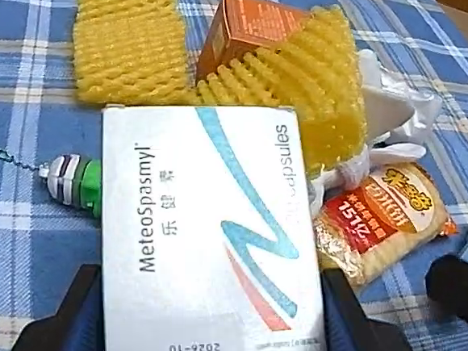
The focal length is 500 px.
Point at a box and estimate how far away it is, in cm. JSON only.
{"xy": [212, 288], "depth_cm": 10.4}
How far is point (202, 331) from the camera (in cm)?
10.0
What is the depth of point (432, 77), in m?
0.319
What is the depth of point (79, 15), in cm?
24.0
